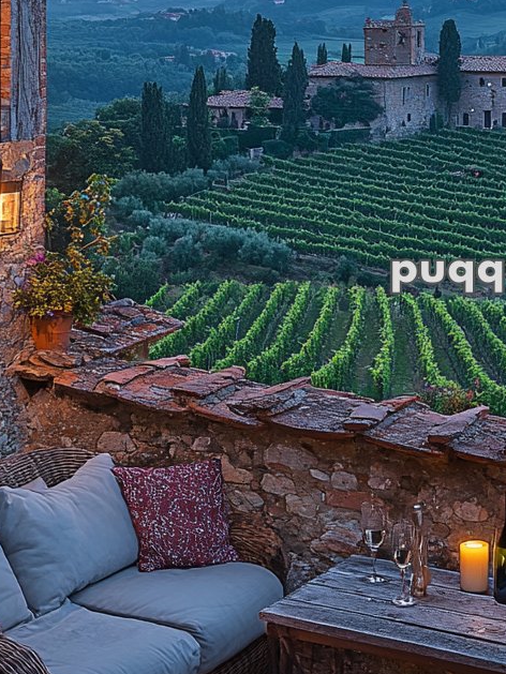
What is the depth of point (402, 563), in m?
4.316
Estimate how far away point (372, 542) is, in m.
4.465
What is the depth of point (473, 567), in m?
4.387
